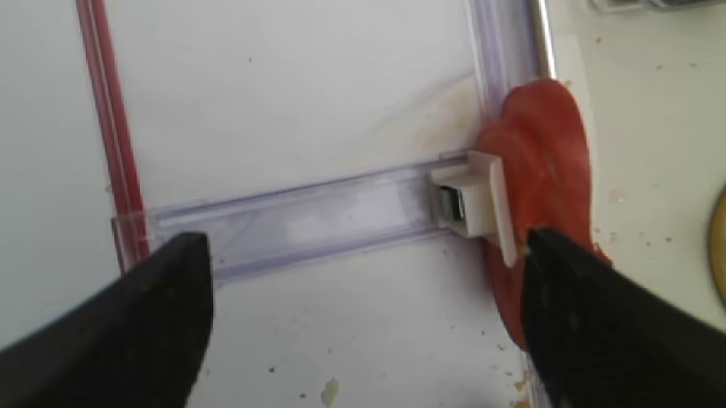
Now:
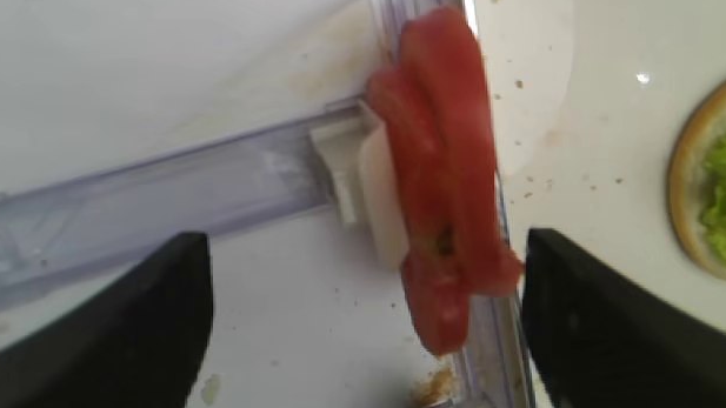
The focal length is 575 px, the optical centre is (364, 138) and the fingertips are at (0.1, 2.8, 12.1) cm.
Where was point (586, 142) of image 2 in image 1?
[641, 204]
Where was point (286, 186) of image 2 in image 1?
[405, 215]
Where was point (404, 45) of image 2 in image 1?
[508, 107]
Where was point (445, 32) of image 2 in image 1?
[549, 91]
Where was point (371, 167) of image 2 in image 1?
[496, 186]
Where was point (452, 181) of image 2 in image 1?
[557, 198]
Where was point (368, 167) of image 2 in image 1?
[495, 185]
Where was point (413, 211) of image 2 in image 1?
[524, 223]
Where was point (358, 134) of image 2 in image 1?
[467, 175]
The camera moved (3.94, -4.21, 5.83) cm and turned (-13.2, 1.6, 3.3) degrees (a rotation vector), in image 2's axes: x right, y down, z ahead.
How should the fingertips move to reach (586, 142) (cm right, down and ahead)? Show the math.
Same point in image 1: (641, 204)
Lens distortion: small
Corrected for the turn = (641, 204) rotated by (13.2, -1.6, -3.3) degrees = (622, 56)
Shift in y = 56 - 142 = -86 px
Pixels from centre = 56 - 138 = -82 px
Depth = (focal length * move down - pixels from centre * move ahead) / shift = (575 * (-4.21) - (-82) * 5.83) / (-86) = (-2420.75 - (-478.06)) / (-86) = -1942.69 / (-86) = 22.6 cm
Right of the camera = (x - centre x) * depth / focal length = (586 - 364) * 22.6 / 575 = 8.7 cm
Down from the camera = (y - centre y) * depth / focal length = (142 - 138) * 22.6 / 575 = 0.2 cm
From the fingertips = (right, down, depth) - fingertips = (8.7, 0.2, 22.6) - (0.1, 2.8, 12.1) = (8.6, -2.6, 10.5) cm
Is that point where the fingertips would close? no
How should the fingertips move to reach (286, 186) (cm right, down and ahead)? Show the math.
Same point in image 1: (405, 215)
Lens distortion: small
Corrected for the turn = (405, 215) rotated by (13.2, -1.6, -3.3) degrees = (389, 80)
Shift in y = 80 - 186 = -106 px
Pixels from centre = 80 - 138 = -58 px
Depth = (focal length * move down - pixels from centre * move ahead) / shift = (575 * (-4.21) - (-58) * 5.83) / (-106) = (-2420.75 - (-338.14)) / (-106) = -2082.61 / (-106) = 19.6 cm
Right of the camera = (x - centre x) * depth / focal length = (286 - 364) * 19.6 / 575 = -2.7 cm
Down from the camera = (y - centre y) * depth / focal length = (186 - 138) * 19.6 / 575 = 1.6 cm
From the fingertips = (right, down, depth) - fingertips = (-2.7, 1.6, 19.6) - (0.1, 2.8, 12.1) = (-2.8, -1.2, 7.5) cm
Is that point where the fingertips would close? no
